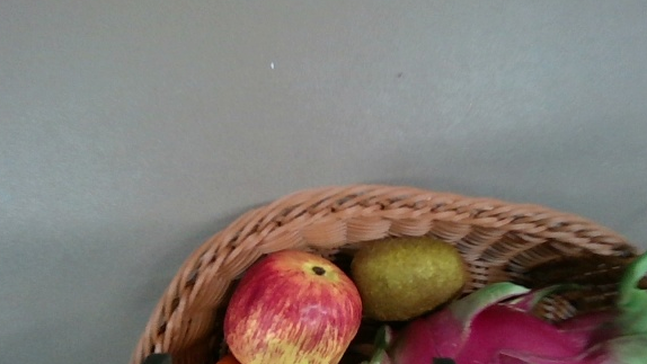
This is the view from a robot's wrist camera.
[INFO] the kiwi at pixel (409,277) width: 6 centimetres
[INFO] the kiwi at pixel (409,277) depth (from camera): 24 centimetres
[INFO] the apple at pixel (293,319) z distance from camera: 21 centimetres
